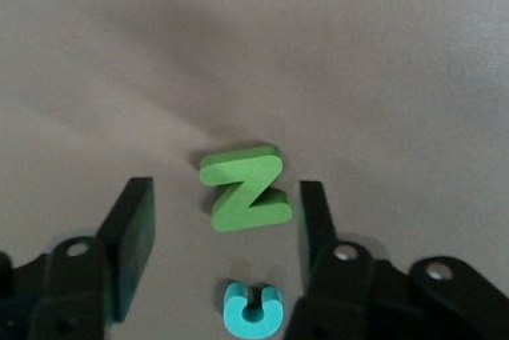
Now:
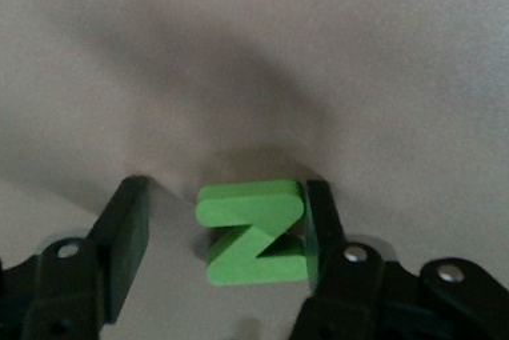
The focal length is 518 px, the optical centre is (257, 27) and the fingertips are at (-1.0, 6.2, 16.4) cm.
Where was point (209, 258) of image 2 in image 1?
[209, 209]
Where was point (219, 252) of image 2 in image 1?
[218, 206]
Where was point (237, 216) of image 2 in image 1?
[232, 176]
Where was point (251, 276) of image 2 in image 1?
[244, 223]
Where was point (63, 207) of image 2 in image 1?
[80, 160]
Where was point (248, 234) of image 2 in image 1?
[241, 189]
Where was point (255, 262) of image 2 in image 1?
[247, 210]
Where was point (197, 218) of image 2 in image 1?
[200, 179]
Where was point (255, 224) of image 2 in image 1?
[246, 181]
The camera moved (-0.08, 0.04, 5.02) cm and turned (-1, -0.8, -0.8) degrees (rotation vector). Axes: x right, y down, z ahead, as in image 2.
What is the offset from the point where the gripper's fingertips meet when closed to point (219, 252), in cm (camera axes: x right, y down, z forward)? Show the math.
In image 1: (218, 206)
Lens distortion: small
Without the rotation = (218, 206) rotated by (1, 0.8, 0.8) degrees = (223, 195)
Disparity in y = 195 - 252 = -57 px
Pixels from centre = 195 - 27 = 168 px
Depth = (focal length * move down - pixels from centre * move ahead) / disparity = (518 * 0.04 - 168 * 5.02) / (-57) = (20.72 - 843.36) / (-57) = -822.64 / (-57) = 14.4 cm
Right of the camera = (x - centre x) * depth / focal length = (219 - 257) * 14.4 / 518 = -1.1 cm
Down from the camera = (y - centre y) * depth / focal length = (252 - 27) * 14.4 / 518 = 6.3 cm
Offset = (right, down, depth) - fingertips = (-1.1, 6.3, 14.4) - (-1.0, 6.2, 16.4) = (-0.1, 0.1, -2.0) cm
Between the fingers? yes
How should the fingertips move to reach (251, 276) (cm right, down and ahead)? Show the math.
In image 1: (244, 223)
Lens distortion: small
Without the rotation = (244, 223) rotated by (1, 0.8, 0.8) degrees = (249, 213)
Disparity in y = 213 - 276 = -63 px
Pixels from centre = 213 - 27 = 186 px
Depth = (focal length * move down - pixels from centre * move ahead) / disparity = (518 * 0.04 - 186 * 5.02) / (-63) = (20.72 - 933.72) / (-63) = -913 / (-63) = 14.5 cm
Right of the camera = (x - centre x) * depth / focal length = (251 - 257) * 14.5 / 518 = -0.2 cm
Down from the camera = (y - centre y) * depth / focal length = (276 - 27) * 14.5 / 518 = 7.0 cm
Offset = (right, down, depth) - fingertips = (-0.2, 7.0, 14.5) - (-1.0, 6.2, 16.4) = (0.8, 0.8, -1.9) cm
Between the fingers? yes
